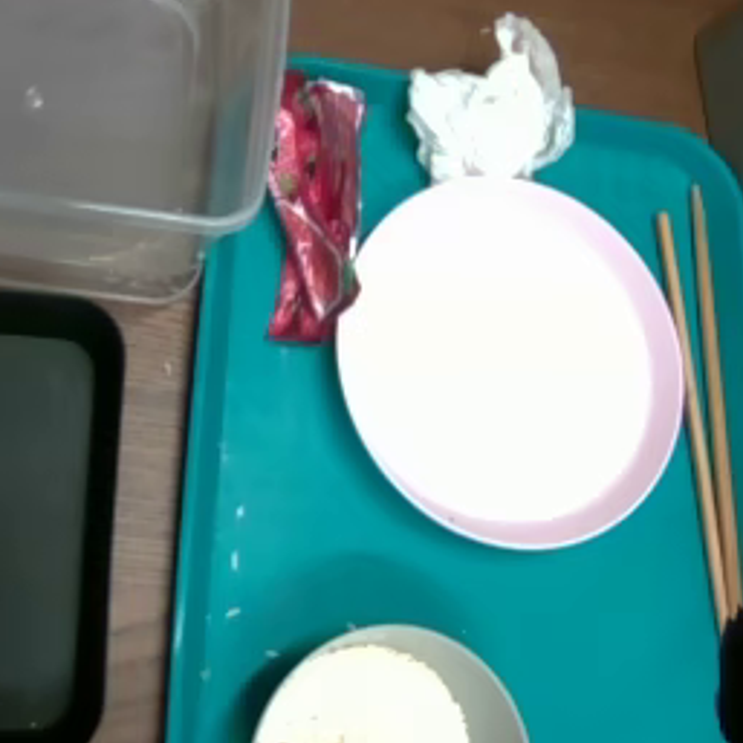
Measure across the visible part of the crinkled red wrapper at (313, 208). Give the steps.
True span ≈ 12.9 cm
Endpoints: (309, 343), (318, 83)
Span in the image = √((318 - 309)² + (343 - 83)²) = 260 px
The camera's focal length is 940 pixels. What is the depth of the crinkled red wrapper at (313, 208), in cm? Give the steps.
Depth = focal length · true span / span in the image = 940 · 12.9 / 260 = 46.6 cm
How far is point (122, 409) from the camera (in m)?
0.427
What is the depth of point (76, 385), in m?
0.424
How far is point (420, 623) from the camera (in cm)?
43.2
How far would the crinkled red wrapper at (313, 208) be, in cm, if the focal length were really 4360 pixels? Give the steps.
Depth = focal length · true span / span in the image = 4360 · 12.9 / 260 = 216.3 cm
